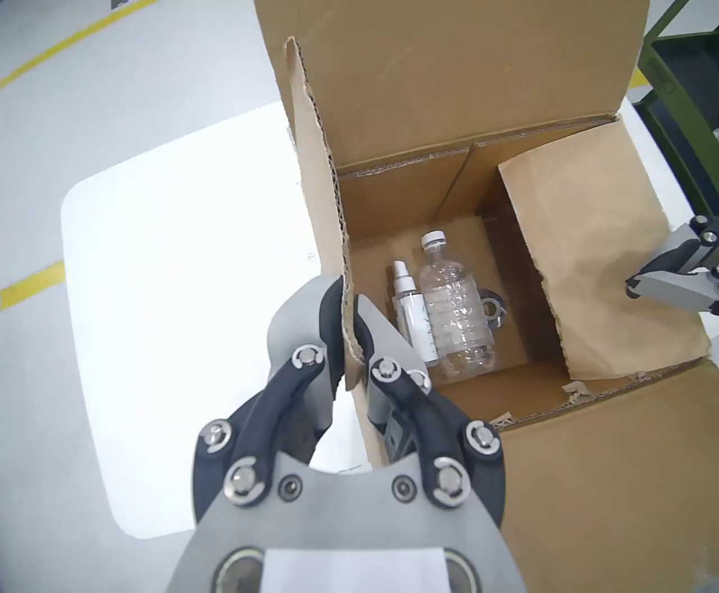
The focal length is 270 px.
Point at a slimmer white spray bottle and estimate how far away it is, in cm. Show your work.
Pixel: (414, 315)
Endpoints: (397, 317), (425, 310)
Apparent size = √((425 - 397)² + (317 - 310)²) = 29 px
True size ≈ 3.7 cm
Depth = focal length × true size / apparent size = 270 × 3.7 / 29 = 34.4 cm
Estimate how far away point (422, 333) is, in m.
0.325
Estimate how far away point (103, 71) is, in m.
1.219
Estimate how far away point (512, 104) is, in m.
0.207
